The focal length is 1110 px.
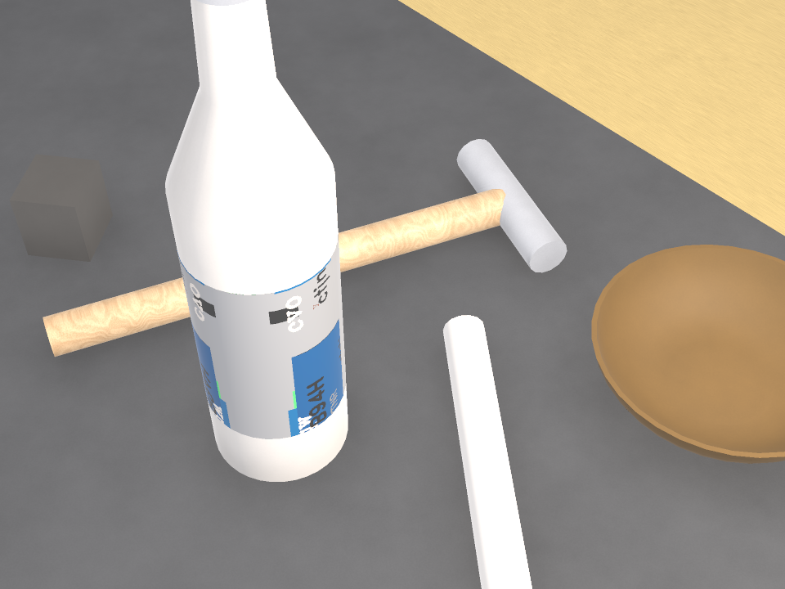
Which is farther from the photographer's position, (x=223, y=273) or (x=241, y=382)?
(x=241, y=382)

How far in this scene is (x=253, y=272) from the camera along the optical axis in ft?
1.599

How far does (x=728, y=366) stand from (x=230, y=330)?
0.310 meters

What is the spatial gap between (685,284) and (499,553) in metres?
0.228

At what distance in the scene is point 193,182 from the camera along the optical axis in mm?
470

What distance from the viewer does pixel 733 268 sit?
0.679 meters

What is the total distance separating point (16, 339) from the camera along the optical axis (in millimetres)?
678

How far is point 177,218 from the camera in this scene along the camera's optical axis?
48.4 cm

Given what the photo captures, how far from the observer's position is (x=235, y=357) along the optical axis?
53.3 cm

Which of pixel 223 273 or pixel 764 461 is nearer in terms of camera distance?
pixel 223 273

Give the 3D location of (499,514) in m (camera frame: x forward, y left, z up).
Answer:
(0.564, -0.054, -0.112)

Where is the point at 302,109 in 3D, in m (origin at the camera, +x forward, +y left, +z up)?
(0.835, 0.068, 0.139)

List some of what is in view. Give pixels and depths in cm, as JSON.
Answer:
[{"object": "hammer", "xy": [355, 251], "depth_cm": 70.1}]

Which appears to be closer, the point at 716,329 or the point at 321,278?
the point at 321,278

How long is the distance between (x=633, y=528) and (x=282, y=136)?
28.6 cm

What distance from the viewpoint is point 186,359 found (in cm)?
66.7

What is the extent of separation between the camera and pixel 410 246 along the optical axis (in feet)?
2.343

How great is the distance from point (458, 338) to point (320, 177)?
19.3cm
